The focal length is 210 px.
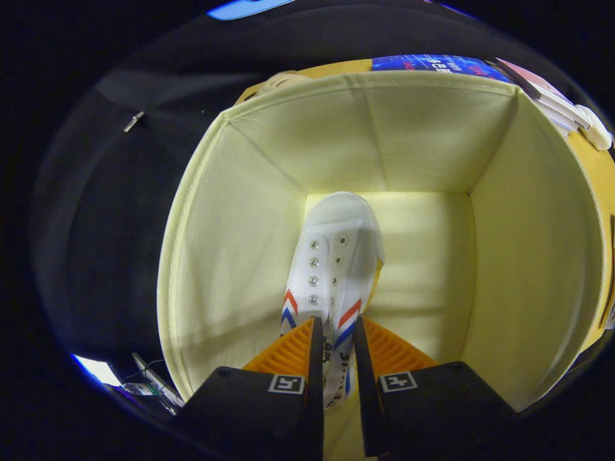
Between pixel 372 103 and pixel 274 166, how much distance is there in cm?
11.5

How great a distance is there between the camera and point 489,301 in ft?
0.403

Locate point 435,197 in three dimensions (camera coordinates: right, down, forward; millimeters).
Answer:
(144, -45, 206)

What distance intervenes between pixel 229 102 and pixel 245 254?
826 millimetres

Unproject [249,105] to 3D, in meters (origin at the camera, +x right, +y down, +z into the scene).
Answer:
(-0.044, -0.099, 0.118)

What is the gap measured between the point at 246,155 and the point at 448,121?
0.498 feet

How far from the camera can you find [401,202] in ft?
0.728

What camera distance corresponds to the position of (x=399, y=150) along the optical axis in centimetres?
14.7

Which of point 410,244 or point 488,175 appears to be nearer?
point 488,175

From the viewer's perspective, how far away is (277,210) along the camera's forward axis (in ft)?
0.667

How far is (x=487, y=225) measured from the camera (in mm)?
141

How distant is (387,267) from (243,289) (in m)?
0.149

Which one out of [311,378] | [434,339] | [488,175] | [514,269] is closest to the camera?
[311,378]

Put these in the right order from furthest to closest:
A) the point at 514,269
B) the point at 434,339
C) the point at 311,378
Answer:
1. the point at 434,339
2. the point at 514,269
3. the point at 311,378

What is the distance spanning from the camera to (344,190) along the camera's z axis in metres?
0.240

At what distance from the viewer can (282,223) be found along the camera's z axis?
0.700ft

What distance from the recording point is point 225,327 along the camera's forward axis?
0.133 metres

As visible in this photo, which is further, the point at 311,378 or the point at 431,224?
the point at 431,224

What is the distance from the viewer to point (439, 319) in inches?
6.63

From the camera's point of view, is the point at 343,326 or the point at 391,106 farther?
the point at 343,326

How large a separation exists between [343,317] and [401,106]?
0.533 ft

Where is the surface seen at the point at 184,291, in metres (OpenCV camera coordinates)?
(-0.076, 0.040, 0.107)

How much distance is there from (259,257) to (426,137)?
6.83 inches
